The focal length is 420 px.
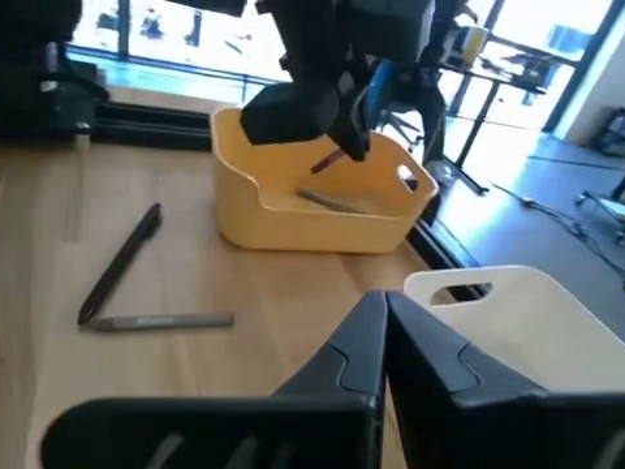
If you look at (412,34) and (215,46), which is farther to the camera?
(215,46)

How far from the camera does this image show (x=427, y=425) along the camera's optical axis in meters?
0.067

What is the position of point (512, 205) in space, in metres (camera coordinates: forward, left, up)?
(2.937, -1.446, 0.212)

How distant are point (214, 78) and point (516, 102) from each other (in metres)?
3.364

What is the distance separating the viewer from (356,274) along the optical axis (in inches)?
15.05

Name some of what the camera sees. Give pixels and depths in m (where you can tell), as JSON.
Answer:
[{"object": "white bin", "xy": [524, 313], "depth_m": 0.308}, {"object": "yellow-orange bin", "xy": [314, 202]}]

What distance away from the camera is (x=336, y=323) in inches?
12.80

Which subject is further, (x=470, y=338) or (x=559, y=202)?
(x=559, y=202)

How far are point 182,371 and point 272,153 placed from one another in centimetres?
25.5

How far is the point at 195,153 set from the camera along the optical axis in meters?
0.499

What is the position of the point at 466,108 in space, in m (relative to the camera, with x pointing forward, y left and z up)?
(3.664, -1.380, 1.122)

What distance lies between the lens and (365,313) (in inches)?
3.49

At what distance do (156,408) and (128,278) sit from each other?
0.991 ft

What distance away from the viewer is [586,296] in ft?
6.965

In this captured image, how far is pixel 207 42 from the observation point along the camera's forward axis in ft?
10.515

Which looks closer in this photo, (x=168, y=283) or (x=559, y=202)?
(x=168, y=283)

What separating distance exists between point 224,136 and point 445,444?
0.379 m

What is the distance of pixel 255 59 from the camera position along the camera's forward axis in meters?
3.276
